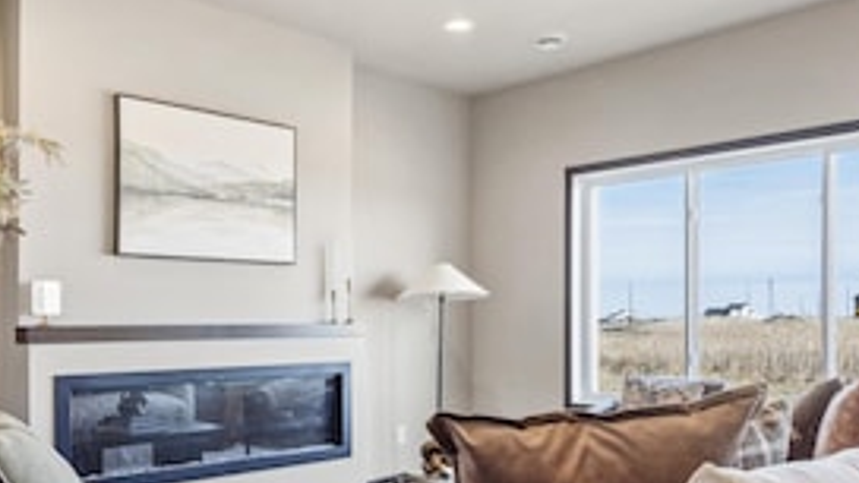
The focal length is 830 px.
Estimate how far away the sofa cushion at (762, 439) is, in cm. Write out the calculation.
Edge pixels: (764, 403), (763, 467)
Actual span ≈ 14.2 cm
Span in the image = √((764 - 763)² + (467 - 403)²) = 64 px
Distance from the camera = focal length · actual span / span in the image = 830 · 14.2 / 64 = 184.2 cm
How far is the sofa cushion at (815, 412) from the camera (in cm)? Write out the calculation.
Edge pixels: (825, 379), (791, 461)
Actual span ≈ 27.0 cm
Span in the image = √((825 - 791)² + (461 - 379)²) = 89 px
Distance from the camera = focal length · actual span / span in the image = 830 · 27.0 / 89 = 251.8 cm
